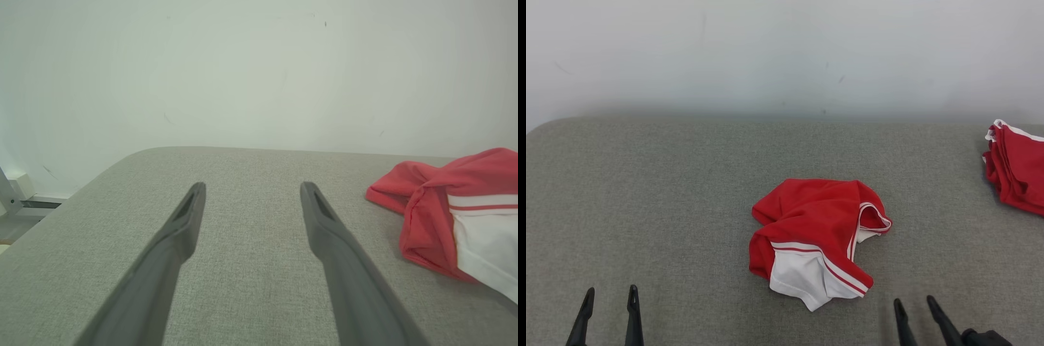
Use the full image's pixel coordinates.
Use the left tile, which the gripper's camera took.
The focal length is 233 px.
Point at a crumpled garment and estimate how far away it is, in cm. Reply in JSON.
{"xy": [471, 191], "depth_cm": 19.7}
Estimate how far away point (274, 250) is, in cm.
24.0
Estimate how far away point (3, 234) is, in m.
0.672
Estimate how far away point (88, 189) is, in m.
0.372
